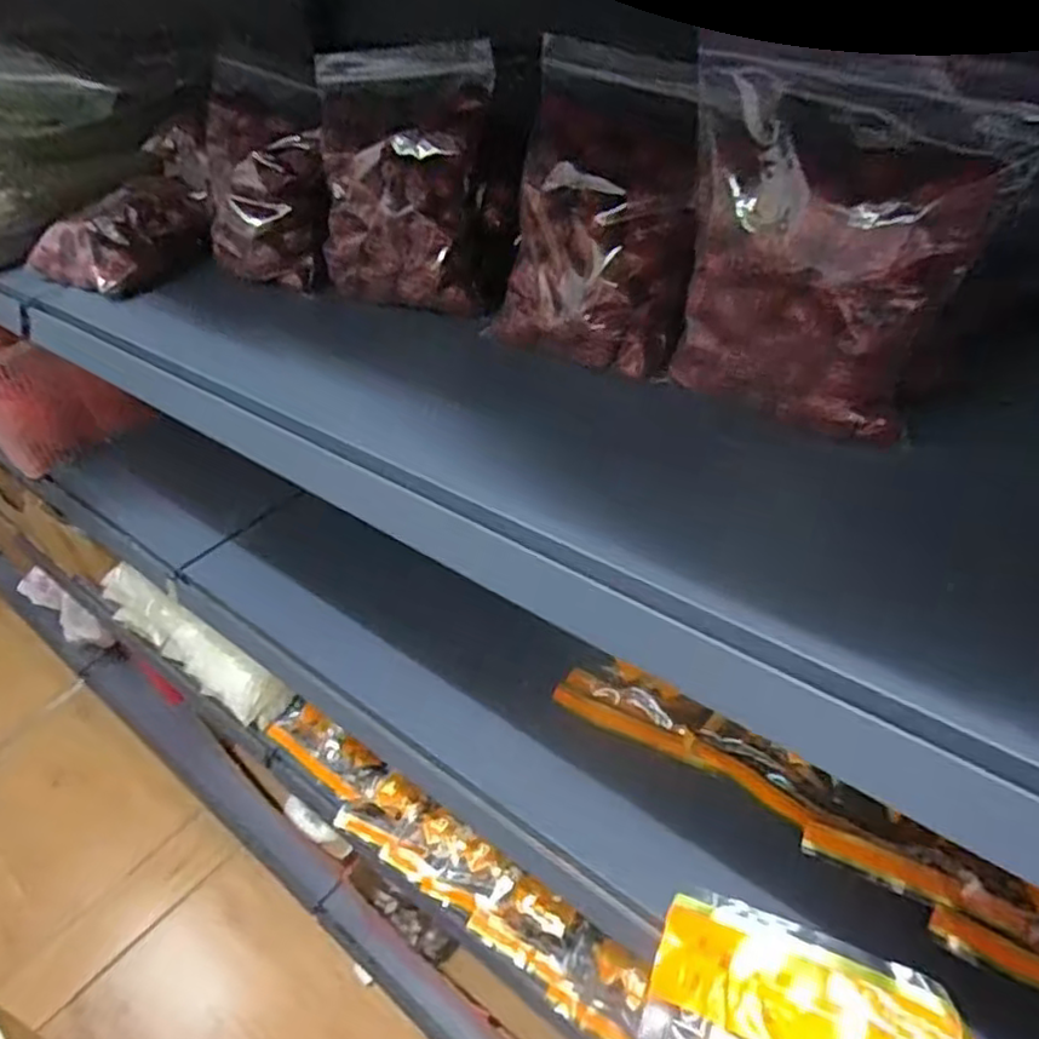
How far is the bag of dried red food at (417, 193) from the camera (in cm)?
51.8
